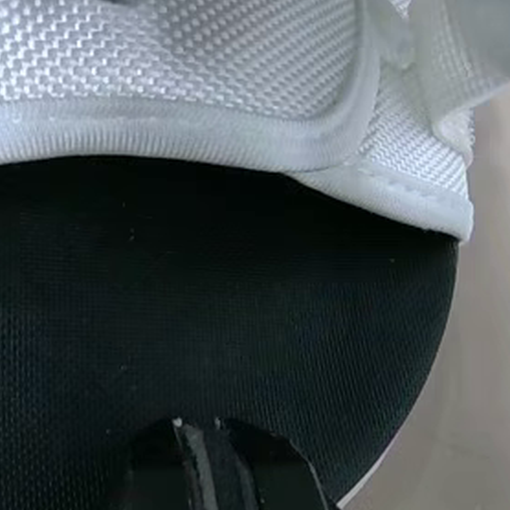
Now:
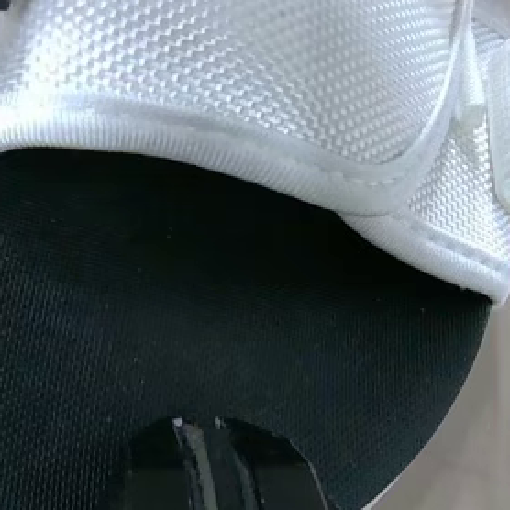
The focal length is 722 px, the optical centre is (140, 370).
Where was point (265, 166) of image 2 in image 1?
moved
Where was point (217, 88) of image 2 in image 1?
moved
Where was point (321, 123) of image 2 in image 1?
moved
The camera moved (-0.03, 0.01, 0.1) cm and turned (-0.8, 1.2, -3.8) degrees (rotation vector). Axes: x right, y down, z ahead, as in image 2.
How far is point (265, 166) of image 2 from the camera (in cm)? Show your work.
Match in image 1: it moved, so can't triangulate
Depth ≈ 8.6 cm
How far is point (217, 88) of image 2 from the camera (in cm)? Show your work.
Match in image 1: it moved, so can't triangulate
Depth ≈ 8.3 cm
